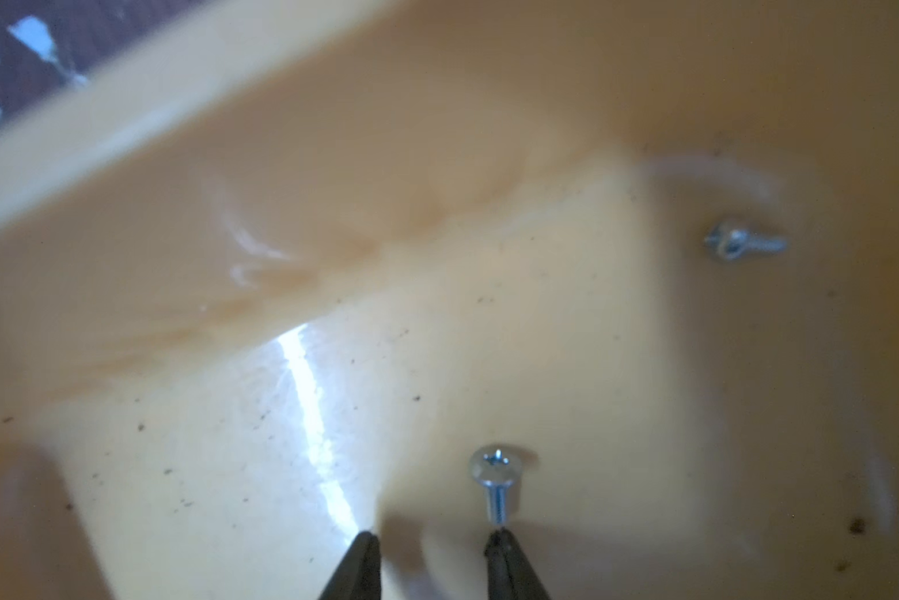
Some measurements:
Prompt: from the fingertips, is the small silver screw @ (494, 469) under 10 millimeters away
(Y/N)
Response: N

